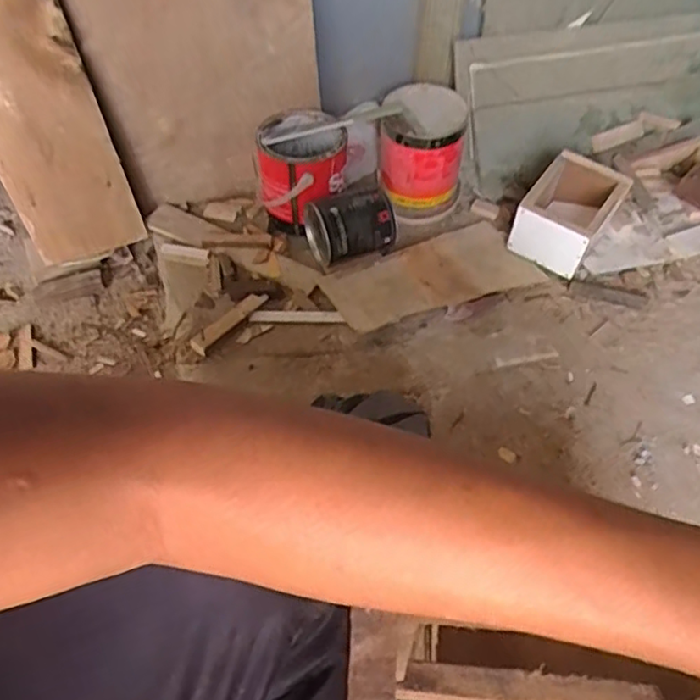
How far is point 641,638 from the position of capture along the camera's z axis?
21.5 cm

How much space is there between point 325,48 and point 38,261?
2.065 ft

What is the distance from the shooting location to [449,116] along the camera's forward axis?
112.4 cm

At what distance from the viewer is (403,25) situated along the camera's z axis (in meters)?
1.202

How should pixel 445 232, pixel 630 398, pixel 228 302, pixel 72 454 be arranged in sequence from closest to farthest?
pixel 72 454 → pixel 630 398 → pixel 228 302 → pixel 445 232

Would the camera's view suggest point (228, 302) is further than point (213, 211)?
No

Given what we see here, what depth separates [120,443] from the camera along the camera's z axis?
210 millimetres

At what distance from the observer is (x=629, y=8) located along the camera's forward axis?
3.896 feet

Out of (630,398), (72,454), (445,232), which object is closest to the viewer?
(72,454)

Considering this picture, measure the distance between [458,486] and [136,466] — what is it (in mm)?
111

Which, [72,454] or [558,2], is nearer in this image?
[72,454]

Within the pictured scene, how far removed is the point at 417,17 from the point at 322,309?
578mm

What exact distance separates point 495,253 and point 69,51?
73.8cm

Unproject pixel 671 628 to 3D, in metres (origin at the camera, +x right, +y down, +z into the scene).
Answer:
(0.108, 0.094, 0.212)

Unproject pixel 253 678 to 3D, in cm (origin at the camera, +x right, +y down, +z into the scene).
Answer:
(-4.2, 14.3, 27.4)

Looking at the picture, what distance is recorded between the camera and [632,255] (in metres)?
1.093

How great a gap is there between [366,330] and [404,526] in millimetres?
772

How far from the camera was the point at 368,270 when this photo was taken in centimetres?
103.8

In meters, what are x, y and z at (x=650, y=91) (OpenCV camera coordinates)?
(0.577, -0.495, 1.208)

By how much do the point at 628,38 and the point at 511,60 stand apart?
23.5 cm

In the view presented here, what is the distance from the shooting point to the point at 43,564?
19.3 centimetres

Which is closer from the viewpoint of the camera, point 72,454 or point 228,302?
point 72,454

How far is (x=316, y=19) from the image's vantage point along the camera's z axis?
1067mm
